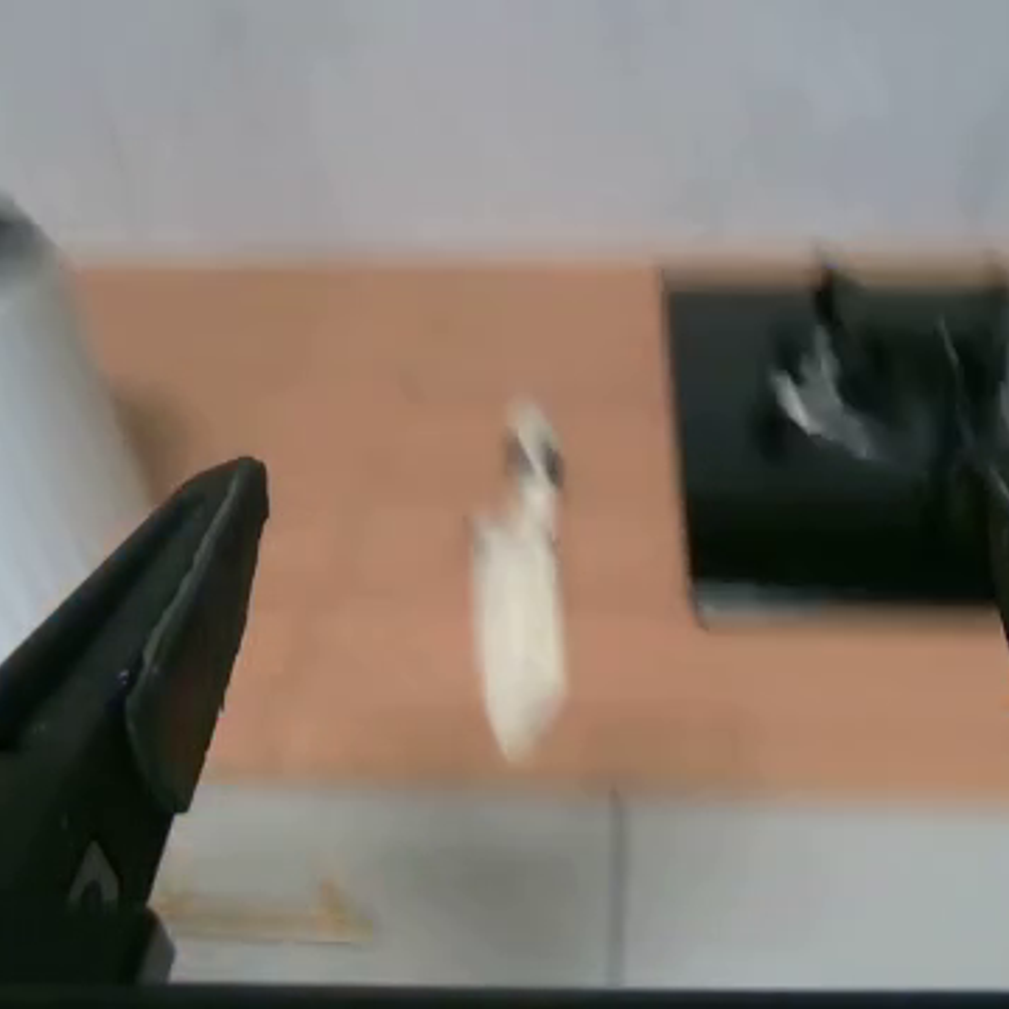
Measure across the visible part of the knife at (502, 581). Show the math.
True size ≈ 4.8 cm
Opposite edges: (471, 582), (558, 580)
Size in the image = √((558 − 471)² + (582 − 580)²) = 87 px
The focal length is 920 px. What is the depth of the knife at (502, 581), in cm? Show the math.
Depth = focal length × true size ÷ size in the image = 920 × 4.8 ÷ 87 = 50.8 cm
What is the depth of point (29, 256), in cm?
38.9
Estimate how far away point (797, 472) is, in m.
0.584
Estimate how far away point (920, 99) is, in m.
0.781
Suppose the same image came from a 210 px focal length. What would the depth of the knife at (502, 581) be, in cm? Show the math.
Depth = focal length × true size ÷ size in the image = 210 × 4.8 ÷ 87 = 11.6 cm
